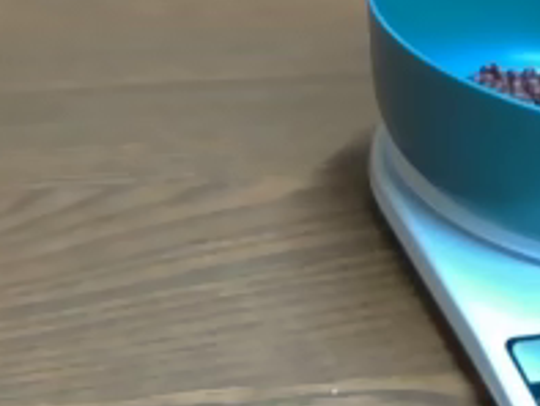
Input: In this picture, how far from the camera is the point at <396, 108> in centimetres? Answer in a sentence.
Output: Judging by eye, the point at <396, 108> is 33.3 centimetres from the camera.
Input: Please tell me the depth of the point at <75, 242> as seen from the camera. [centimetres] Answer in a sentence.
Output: The point at <75, 242> has a depth from the camera of 36.9 centimetres.
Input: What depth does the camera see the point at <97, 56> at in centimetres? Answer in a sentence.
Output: The depth of the point at <97, 56> is 49.7 centimetres.
